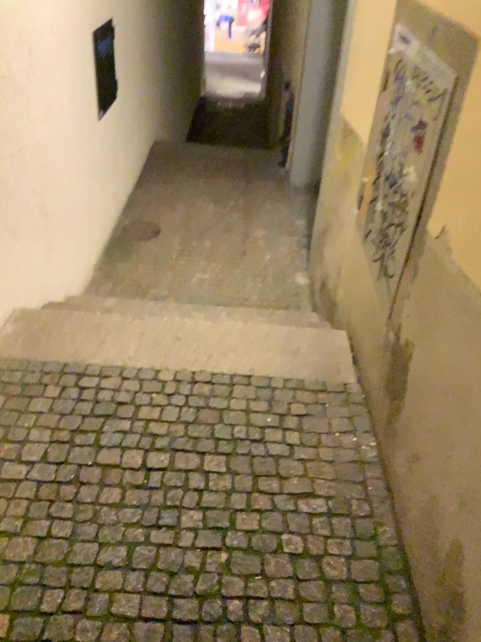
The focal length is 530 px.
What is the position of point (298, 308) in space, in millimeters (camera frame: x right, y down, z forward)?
(355, -34, 3236)

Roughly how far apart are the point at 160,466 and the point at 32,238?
1311 mm

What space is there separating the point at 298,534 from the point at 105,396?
2.64ft

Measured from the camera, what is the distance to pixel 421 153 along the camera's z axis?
1.43 meters

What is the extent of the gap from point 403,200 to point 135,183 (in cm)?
353

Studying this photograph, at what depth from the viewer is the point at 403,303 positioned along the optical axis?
1526mm

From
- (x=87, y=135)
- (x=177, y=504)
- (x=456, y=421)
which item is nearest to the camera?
(x=456, y=421)

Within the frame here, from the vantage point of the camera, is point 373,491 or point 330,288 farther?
point 330,288

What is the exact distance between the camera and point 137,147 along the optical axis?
469 centimetres

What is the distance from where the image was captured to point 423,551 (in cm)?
126

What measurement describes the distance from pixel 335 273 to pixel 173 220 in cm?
189

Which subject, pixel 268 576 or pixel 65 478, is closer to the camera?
pixel 268 576

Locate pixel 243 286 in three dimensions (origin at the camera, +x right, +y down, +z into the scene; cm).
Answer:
(2, -18, 345)

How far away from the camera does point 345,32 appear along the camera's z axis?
275 cm

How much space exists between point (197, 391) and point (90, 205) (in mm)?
1849

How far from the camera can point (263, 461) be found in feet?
5.34

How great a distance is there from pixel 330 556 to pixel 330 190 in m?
2.02

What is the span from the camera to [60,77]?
101 inches

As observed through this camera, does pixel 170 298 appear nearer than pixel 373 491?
No

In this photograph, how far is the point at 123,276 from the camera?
345 cm

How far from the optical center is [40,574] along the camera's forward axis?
1280 millimetres

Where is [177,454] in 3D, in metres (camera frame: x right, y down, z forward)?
(-0.19, 0.43, 1.63)

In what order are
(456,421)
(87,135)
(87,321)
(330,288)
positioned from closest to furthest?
(456,421) → (87,321) → (330,288) → (87,135)
